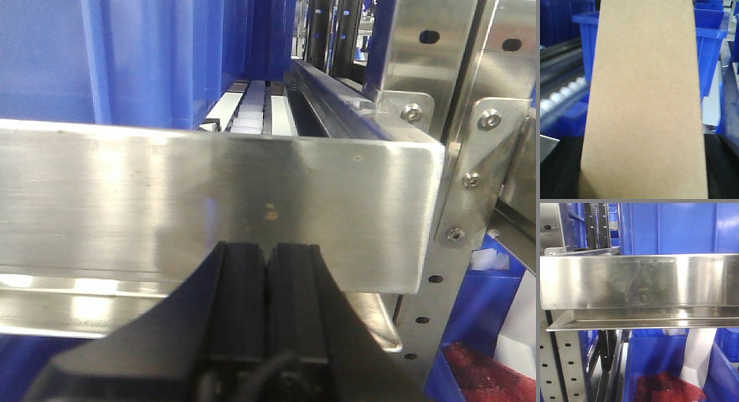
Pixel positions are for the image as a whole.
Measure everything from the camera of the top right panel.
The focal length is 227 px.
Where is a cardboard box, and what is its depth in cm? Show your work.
Location: (645, 87)
Edges: (590, 95), (699, 95)
Size in pixels = 699 - 590 = 109 px
Actual size: about 4.5 cm
Distance = focal length * actual size / size in pixels = 227 * 4.5 / 109 = 9.4 cm
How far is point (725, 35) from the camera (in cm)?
46.0
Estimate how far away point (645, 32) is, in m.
0.102
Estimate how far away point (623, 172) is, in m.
0.086
